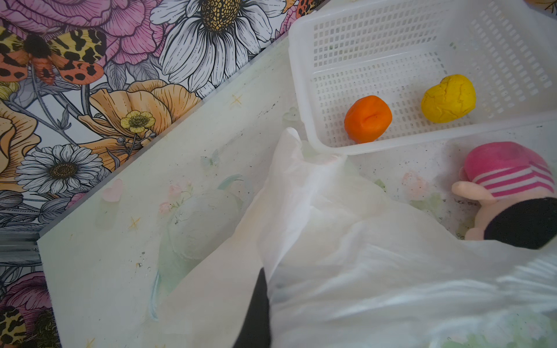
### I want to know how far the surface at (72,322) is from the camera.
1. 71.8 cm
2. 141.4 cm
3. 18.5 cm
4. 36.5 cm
4. 36.5 cm

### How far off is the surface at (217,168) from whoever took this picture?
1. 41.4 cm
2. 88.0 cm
1. 41.4 cm

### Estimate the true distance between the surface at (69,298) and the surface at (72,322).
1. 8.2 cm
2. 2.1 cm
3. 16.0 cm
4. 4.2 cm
4. 4.2 cm

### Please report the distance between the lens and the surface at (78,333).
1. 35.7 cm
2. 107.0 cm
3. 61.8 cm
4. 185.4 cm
1. 35.7 cm

